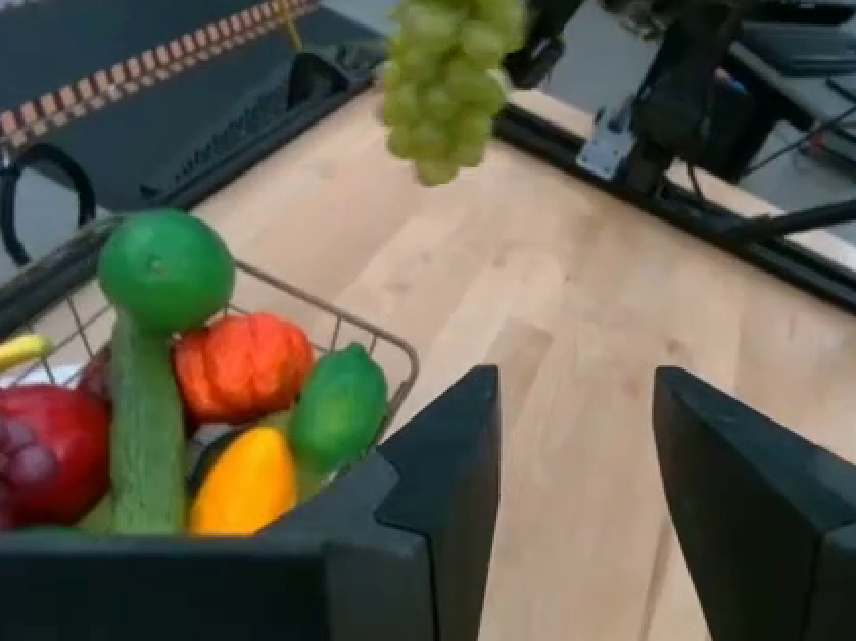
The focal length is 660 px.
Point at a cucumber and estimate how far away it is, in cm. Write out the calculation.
Position in the image: (150, 495)
Edge pixels: (113, 424), (180, 424)
Size in pixels = 180 - 113 = 67 px
Actual size ≈ 3.3 cm
Depth = focal length * actual size / size in pixels = 660 * 3.3 / 67 = 32.5 cm
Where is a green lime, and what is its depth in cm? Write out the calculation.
Position in the image: (168, 262)
Edge pixels: (121, 226), (210, 315)
Size in pixels = sqrt((210 - 121)^2 + (315 - 226)^2) = 126 px
Actual size ≈ 6.4 cm
Depth = focal length * actual size / size in pixels = 660 * 6.4 / 126 = 33.5 cm
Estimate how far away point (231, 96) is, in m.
2.135
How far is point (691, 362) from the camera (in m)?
0.678
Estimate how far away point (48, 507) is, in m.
0.314
